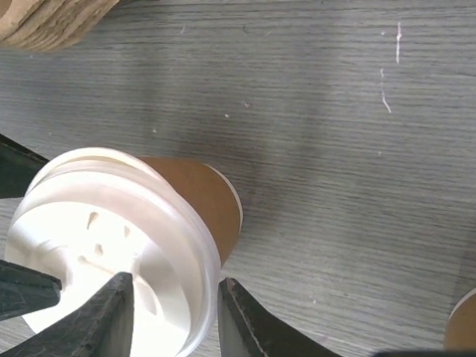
Do I correct left or right to get aligned with the lid at (109, 250)?

left

What's the remaining forward stroke to the lid at (109, 250) (centimeters)?

0.9 centimetres

